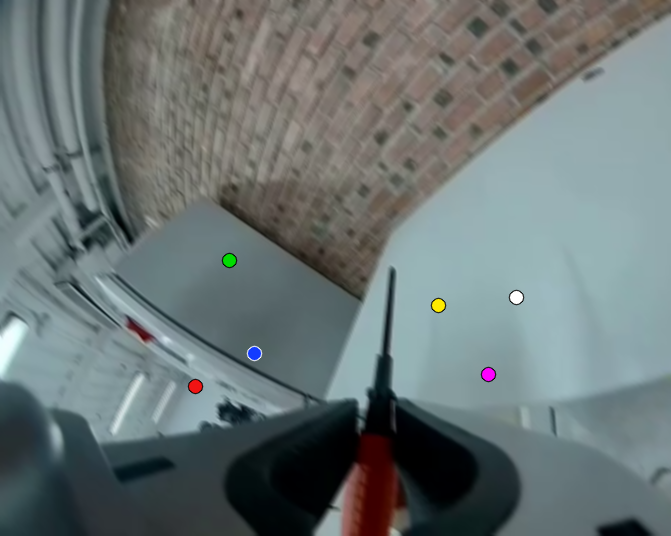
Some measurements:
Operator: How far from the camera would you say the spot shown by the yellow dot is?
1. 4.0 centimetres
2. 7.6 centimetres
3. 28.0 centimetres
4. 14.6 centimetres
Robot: 3
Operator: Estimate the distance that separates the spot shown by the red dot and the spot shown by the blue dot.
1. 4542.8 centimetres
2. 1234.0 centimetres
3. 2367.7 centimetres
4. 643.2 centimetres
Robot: 4
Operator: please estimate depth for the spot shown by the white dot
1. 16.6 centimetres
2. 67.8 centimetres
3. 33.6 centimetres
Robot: 1
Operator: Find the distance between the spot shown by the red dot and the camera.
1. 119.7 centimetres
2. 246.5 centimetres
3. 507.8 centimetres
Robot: 3
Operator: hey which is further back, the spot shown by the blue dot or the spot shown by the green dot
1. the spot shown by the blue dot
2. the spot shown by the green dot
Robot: 2
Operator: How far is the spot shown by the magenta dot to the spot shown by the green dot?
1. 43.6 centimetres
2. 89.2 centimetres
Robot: 2
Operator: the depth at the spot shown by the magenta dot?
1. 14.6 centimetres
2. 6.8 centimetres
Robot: 1
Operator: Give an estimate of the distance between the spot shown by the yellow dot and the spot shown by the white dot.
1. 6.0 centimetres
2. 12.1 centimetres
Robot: 2
